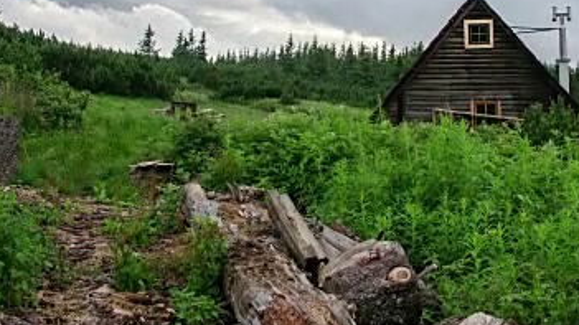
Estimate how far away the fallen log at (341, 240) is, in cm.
632.4
